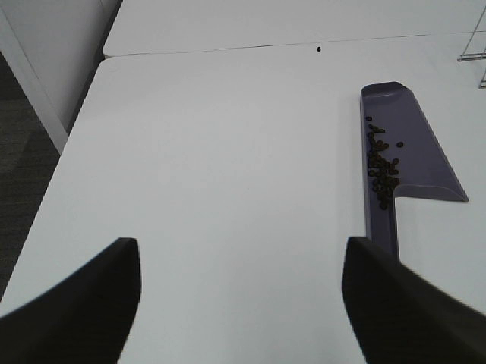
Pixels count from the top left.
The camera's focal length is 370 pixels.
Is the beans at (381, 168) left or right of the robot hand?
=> right
